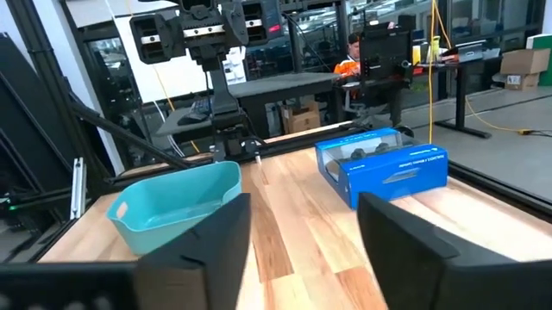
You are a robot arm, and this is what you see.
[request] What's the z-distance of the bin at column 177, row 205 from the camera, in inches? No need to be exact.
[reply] ~20 inches
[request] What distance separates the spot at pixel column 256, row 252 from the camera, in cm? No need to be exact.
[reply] ~38 centimetres
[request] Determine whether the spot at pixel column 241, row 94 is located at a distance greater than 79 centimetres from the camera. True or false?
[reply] true
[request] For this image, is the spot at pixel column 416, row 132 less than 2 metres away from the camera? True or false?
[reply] false
